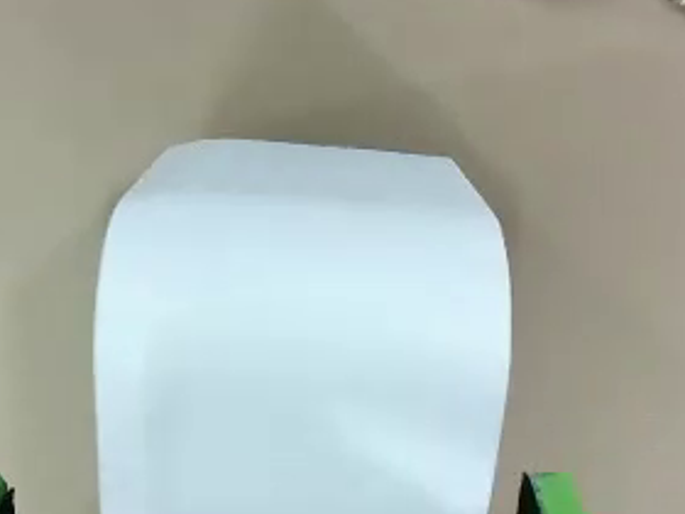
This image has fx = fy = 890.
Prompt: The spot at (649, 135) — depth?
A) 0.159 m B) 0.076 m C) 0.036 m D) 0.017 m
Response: A

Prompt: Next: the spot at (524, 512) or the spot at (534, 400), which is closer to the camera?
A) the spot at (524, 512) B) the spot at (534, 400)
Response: A

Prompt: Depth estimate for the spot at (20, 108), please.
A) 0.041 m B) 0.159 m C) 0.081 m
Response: B

